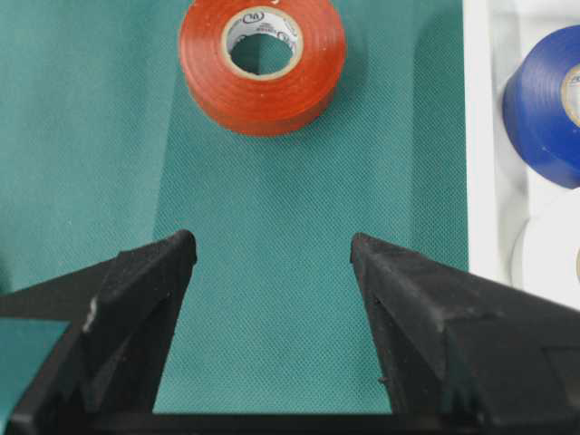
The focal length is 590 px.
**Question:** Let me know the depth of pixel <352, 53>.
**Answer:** Around 28.3 centimeters

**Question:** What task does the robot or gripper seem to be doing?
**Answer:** Probably putting rolls of tape into a white container.

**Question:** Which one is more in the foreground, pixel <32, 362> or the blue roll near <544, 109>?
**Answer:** Pixel <32, 362>

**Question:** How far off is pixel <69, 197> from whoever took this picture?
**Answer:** Around 26.1 centimeters

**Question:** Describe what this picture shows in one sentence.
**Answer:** A black two-fingered gripper is open above a green surface with a red roll of tape on it, next to a white container holding a blue roll and a white roll.

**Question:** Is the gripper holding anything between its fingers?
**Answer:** No, there is nothing between the gripper's fingers.

